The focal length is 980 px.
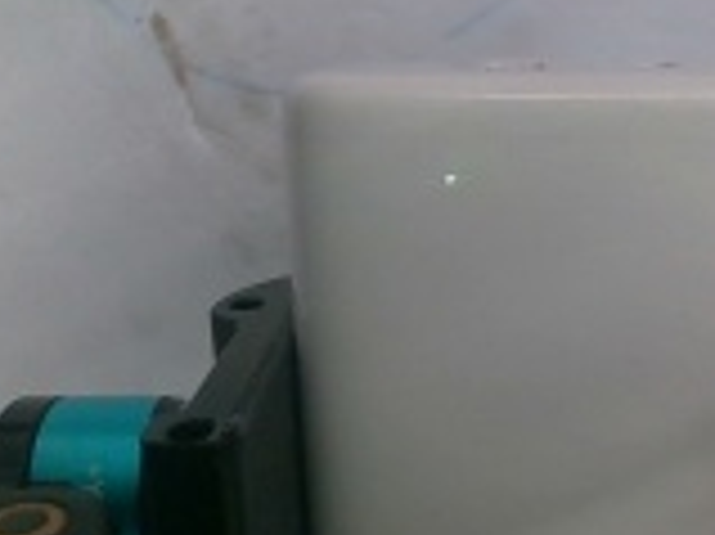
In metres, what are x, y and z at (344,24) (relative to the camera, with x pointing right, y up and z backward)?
(-0.001, 0.032, -0.134)

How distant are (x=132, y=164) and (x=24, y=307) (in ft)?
0.089

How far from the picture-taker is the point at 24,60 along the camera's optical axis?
139 mm

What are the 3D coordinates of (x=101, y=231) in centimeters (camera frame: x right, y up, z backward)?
(-3.6, 0.5, -14.3)

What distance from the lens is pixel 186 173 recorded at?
140mm

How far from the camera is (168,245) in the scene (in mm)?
143

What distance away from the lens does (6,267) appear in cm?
14.6

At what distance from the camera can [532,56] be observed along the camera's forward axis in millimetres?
132

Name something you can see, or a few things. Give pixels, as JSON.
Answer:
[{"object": "plug adapter", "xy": [564, 352]}]

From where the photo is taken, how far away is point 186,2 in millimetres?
135

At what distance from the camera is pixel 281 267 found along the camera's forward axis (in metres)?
0.142

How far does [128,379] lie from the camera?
0.148 meters
